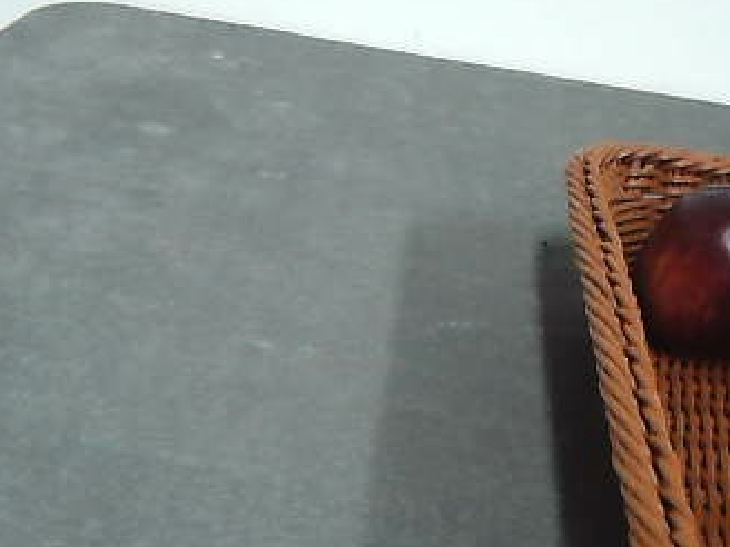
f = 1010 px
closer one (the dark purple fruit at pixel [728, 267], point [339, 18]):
the dark purple fruit at pixel [728, 267]
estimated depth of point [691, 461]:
33 centimeters
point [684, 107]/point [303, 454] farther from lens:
point [684, 107]
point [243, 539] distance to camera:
28 centimeters
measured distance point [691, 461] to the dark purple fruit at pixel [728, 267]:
7 centimeters
